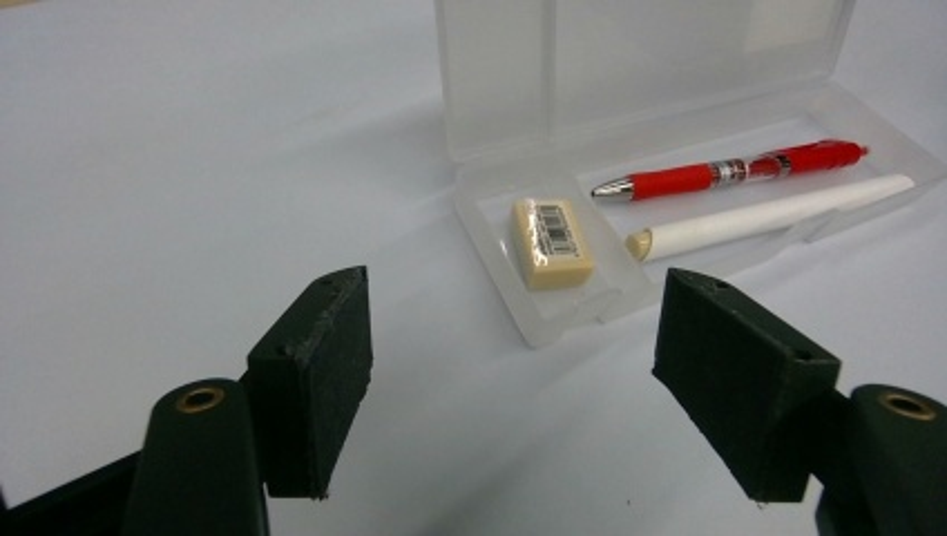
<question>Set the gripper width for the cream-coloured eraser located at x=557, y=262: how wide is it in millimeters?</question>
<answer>~23 millimetres.</answer>
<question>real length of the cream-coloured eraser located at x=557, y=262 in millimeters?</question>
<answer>~35 millimetres.</answer>
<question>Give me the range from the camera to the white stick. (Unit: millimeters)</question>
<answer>~184 millimetres.</answer>
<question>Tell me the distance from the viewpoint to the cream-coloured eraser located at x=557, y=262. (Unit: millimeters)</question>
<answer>~169 millimetres.</answer>
